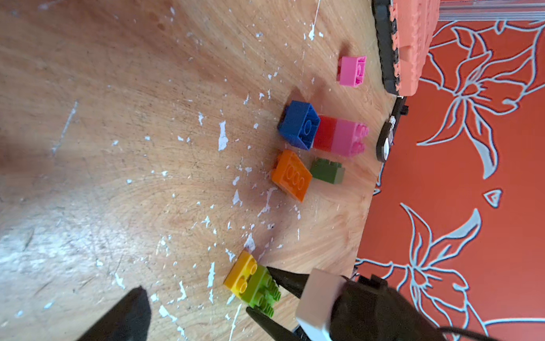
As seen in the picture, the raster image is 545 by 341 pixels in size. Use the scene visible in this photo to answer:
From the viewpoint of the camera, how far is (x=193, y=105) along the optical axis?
0.155m

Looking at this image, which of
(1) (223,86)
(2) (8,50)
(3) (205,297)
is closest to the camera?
(2) (8,50)

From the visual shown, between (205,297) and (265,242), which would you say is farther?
(265,242)

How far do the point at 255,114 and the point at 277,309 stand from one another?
0.815 ft

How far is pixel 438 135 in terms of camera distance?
0.736 metres

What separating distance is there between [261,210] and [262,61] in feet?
0.411

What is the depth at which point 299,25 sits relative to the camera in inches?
8.84

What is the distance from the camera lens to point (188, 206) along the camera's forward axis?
0.567 ft

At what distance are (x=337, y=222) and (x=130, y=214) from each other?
401 mm

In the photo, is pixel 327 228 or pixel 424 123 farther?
pixel 424 123

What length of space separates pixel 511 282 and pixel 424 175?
0.920 feet

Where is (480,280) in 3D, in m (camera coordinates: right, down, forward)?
(0.494, 0.242, 0.671)

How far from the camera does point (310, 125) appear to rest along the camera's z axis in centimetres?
24.3

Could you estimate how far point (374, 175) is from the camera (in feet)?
2.192

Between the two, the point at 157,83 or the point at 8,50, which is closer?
the point at 8,50

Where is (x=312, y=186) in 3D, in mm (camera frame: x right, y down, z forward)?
(50, 17, 345)

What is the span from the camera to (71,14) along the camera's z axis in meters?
0.094

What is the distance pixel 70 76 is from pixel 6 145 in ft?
0.105

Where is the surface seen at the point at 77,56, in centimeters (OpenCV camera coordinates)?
(-7.8, -4.3, 10.0)

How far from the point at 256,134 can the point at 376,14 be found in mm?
288

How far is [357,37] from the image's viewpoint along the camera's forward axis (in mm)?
348

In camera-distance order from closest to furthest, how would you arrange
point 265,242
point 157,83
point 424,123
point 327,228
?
point 157,83 < point 265,242 < point 327,228 < point 424,123

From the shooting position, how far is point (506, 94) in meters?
0.676
